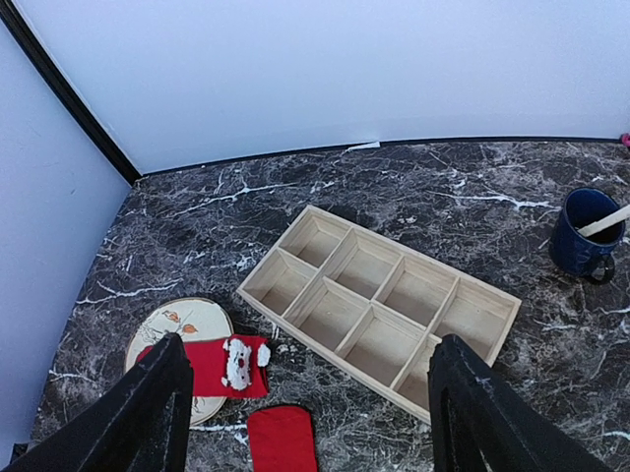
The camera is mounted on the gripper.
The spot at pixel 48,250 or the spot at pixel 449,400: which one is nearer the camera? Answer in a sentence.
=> The spot at pixel 449,400 is the nearer one.
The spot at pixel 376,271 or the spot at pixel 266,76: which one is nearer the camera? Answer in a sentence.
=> The spot at pixel 376,271 is the nearer one.
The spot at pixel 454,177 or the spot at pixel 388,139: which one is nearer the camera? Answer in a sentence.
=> The spot at pixel 454,177 is the nearer one.
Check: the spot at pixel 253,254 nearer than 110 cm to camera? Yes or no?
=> Yes.
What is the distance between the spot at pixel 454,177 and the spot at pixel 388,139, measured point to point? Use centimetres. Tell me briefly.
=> About 16.1 cm, straight-line.
